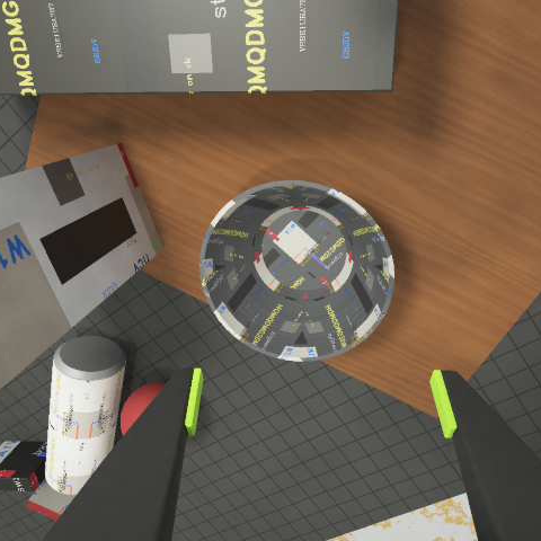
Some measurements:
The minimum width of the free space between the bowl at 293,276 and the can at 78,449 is 11 cm.
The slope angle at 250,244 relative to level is 55°.
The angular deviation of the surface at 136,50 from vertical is 90°.
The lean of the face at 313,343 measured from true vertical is 26°.
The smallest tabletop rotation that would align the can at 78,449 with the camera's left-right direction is 75°.
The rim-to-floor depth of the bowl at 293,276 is 5 cm.
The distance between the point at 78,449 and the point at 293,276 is 22 cm.
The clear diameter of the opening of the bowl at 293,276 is 11 cm.
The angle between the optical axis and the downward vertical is 25°.
